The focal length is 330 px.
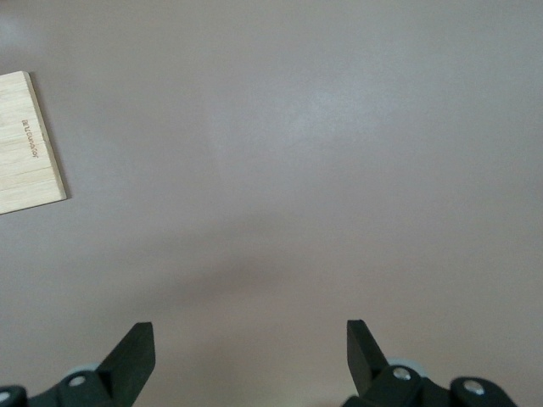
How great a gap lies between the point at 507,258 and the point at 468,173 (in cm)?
18.6

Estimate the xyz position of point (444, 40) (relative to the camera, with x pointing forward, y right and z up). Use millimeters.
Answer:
(577, 303, 293)

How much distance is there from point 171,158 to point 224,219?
0.489 feet

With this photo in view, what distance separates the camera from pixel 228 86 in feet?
1.946

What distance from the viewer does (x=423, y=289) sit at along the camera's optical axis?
0.639 meters

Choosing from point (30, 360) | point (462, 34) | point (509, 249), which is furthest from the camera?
point (30, 360)

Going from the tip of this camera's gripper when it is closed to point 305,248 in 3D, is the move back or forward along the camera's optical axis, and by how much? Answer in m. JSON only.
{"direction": "forward", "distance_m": 0.468}

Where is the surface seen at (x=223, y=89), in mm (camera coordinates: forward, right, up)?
(594, -91, 209)

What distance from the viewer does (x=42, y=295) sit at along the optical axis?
64.9cm

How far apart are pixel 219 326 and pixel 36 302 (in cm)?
37.0

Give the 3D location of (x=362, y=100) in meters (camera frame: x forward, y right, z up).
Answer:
(0.593, 0.162, 0.189)

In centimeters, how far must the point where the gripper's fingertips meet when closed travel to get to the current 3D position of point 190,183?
48.7

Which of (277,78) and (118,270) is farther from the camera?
(118,270)

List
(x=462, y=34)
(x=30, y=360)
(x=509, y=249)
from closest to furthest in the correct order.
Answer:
(x=462, y=34) < (x=509, y=249) < (x=30, y=360)

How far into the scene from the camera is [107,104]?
600mm

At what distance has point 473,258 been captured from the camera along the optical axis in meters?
0.629

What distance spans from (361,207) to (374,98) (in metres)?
0.200

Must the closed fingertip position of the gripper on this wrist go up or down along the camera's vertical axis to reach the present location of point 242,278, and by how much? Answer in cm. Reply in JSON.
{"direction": "down", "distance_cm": 8.4}

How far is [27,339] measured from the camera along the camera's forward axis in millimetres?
661

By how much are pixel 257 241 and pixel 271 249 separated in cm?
3.2

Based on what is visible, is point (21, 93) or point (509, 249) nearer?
point (21, 93)

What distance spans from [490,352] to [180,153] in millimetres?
728

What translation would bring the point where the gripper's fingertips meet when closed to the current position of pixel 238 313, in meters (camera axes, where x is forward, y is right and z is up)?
(0.487, -0.058, -0.156)

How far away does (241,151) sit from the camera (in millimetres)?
608

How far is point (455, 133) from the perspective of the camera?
1.964 feet

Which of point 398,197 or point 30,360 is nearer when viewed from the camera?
point 398,197

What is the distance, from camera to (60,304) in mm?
652
